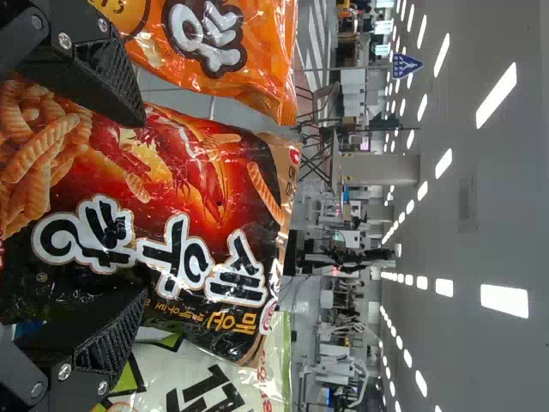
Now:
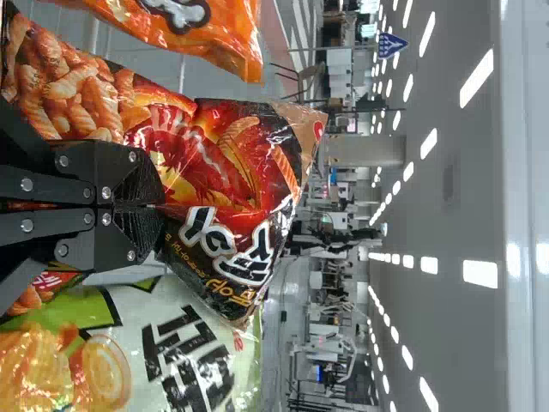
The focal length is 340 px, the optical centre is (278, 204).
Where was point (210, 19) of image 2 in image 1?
[246, 62]
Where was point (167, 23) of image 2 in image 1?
[202, 67]
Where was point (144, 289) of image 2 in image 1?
[168, 348]
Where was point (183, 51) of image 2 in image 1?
[215, 93]
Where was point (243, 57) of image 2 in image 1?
[277, 100]
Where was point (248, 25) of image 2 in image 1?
[284, 66]
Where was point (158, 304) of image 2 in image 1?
[183, 364]
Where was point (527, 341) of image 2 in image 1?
out of view
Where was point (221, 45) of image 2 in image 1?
[256, 88]
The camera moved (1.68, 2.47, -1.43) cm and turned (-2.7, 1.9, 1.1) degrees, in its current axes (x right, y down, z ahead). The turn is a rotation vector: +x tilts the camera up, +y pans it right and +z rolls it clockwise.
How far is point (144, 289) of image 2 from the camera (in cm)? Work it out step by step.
Same point in image 1: (168, 348)
Lens distortion: small
With the camera's turn undone = (168, 348) rotated by (2.7, -1.9, -1.1) degrees = (160, 333)
Parallax in y = 333 - 289 = 44 px
Pixels from centre = 333 - 204 = 129 px
Depth = (focal length × move down - pixels from centre × move ahead) / parallax = (340 × 2.47 - 129 × (-1.43)) / 44 = (839.8 - (-184.47)) / 44 = 1024.27 / 44 = 23.3 cm
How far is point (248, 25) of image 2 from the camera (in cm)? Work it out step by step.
Same point in image 1: (284, 66)
Lens distortion: small
With the camera's turn undone = (284, 66) rotated by (2.7, -1.9, -1.1) degrees = (270, 47)
Parallax in x = 270 - 248 = 22 px
Pixels from centre = 270 - 278 = -8 px
Depth = (focal length × move right - pixels from centre × move ahead) / parallax = (340 × 1.68 - (-8) × (-1.43)) / 22 = (571.2 - 11.44) / 22 = 559.76 / 22 = 25.4 cm
